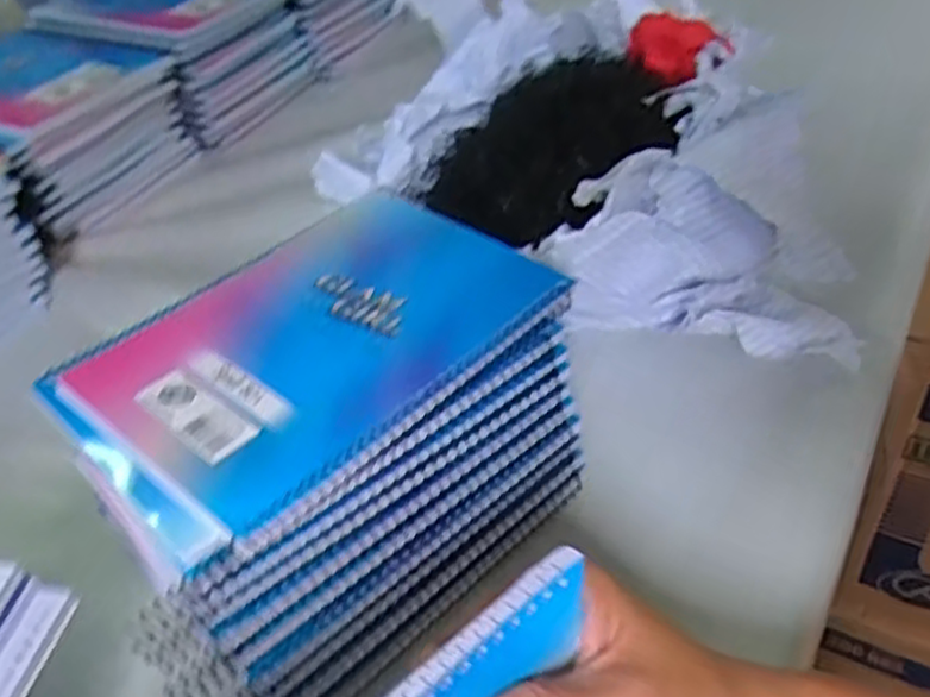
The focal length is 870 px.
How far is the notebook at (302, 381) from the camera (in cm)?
40.3
